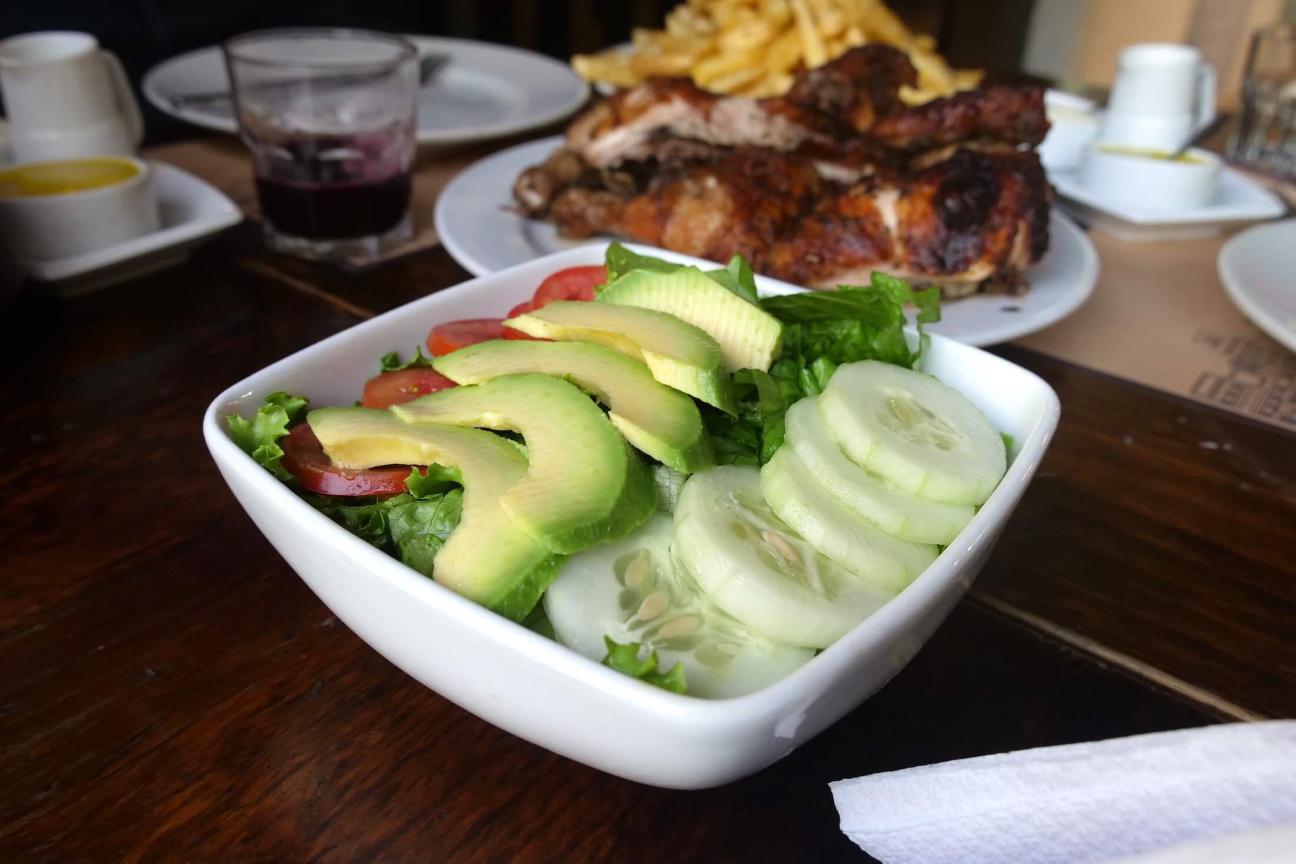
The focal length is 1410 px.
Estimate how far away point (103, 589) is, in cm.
35.7
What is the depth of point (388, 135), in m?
0.544
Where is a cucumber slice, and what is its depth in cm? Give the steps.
Pixel: (661, 615)
Edge pixels: (562, 566), (783, 675)
Apparent span = √((783 - 562)² + (675 - 566)²) = 246 px
True span ≈ 5.1 cm
Depth = focal length · true span / apparent span = 1410 · 5.1 / 246 = 29.2 cm
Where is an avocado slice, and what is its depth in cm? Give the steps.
Pixel: (608, 384)
Edge pixels: (442, 355), (709, 438)
Apparent span = √((709 - 442)² + (438 - 355)²) = 280 px
True span ≈ 6.4 cm
Depth = focal length · true span / apparent span = 1410 · 6.4 / 280 = 32.2 cm
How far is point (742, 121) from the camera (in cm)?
59.2
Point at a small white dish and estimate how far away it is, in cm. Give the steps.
Pixel: (552, 671)
Edge pixels: (254, 522), (941, 619)
Apparent span = √((941 - 254)² + (619 - 522)²) = 694 px
True span ≈ 14.1 cm
Depth = focal length · true span / apparent span = 1410 · 14.1 / 694 = 28.6 cm
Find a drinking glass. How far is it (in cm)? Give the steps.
Pixel: (328, 136)
Edge pixels: (307, 27), (351, 255)
Apparent span = √((351 - 307)² + (255 - 27)²) = 232 px
True span ≈ 8.9 cm
Depth = focal length · true span / apparent span = 1410 · 8.9 / 232 = 54.1 cm
